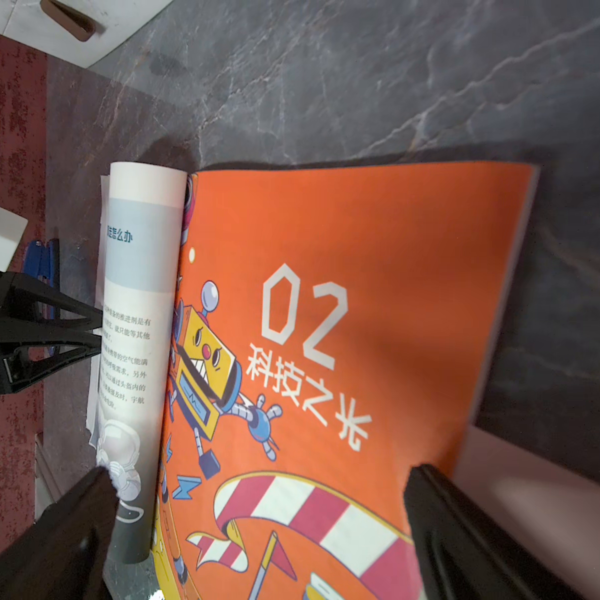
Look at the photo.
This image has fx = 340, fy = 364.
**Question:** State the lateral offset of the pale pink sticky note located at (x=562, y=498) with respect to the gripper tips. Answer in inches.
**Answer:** right 3.1 inches

